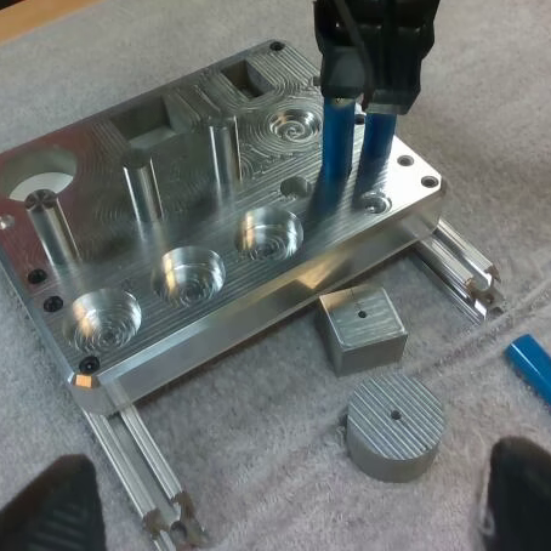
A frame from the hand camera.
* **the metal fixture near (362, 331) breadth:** 47 millimeters
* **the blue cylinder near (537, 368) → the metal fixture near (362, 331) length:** 98 millimeters
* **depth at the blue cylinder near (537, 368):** 412 millimeters
